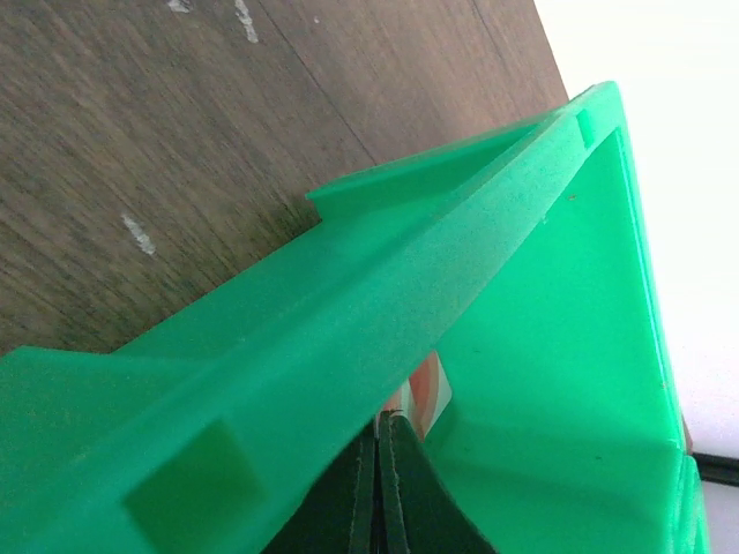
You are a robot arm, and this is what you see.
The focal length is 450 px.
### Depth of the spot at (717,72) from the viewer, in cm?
The spot at (717,72) appears at a camera distance of 29.7 centimeters.

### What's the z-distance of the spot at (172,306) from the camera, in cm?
From the viewpoint of this photo, the spot at (172,306) is 10.4 centimeters away.

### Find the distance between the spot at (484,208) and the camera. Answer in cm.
The distance from the camera to the spot at (484,208) is 6.5 centimeters.

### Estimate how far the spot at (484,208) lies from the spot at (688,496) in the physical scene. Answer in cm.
The 3D distance between the spot at (688,496) and the spot at (484,208) comes to 12.6 centimeters.

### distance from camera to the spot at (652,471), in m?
Seen from the camera, the spot at (652,471) lies at a depth of 0.134 meters.

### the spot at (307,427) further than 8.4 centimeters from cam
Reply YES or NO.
NO

